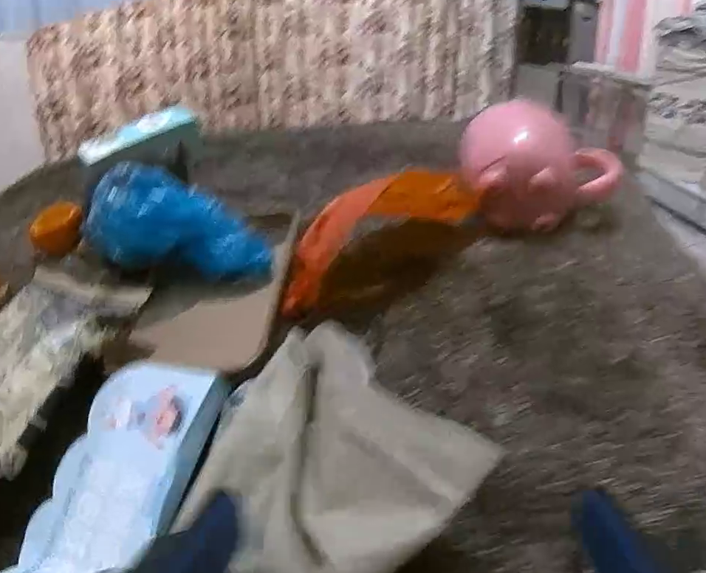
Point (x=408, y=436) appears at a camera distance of 4.4 in.
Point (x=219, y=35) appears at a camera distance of 78.0 in.
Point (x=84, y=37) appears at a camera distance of 66.8 in.
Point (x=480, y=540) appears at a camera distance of 4.2 in.
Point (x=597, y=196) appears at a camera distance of 9.6 in.
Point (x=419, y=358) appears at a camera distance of 6.7 in.
